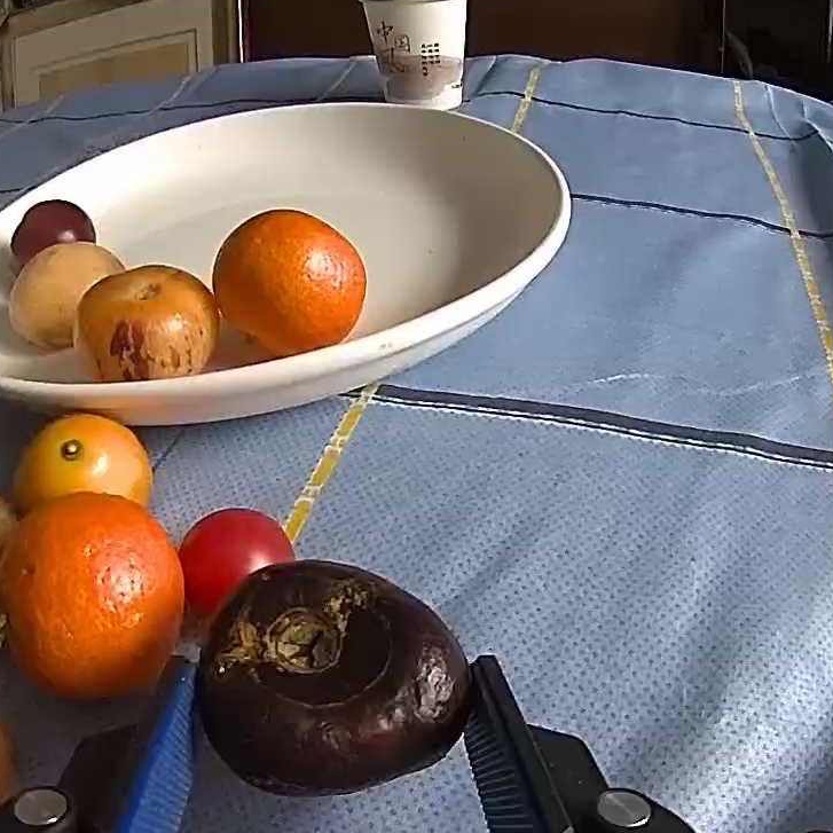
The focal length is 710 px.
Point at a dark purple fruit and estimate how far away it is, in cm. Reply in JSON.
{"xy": [334, 678], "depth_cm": 11.1}
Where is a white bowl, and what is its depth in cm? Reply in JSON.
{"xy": [455, 209], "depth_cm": 28.8}
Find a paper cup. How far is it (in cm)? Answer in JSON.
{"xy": [417, 28], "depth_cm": 37.4}
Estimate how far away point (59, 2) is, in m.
1.164
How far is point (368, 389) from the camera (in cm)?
22.3
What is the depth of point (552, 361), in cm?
22.1
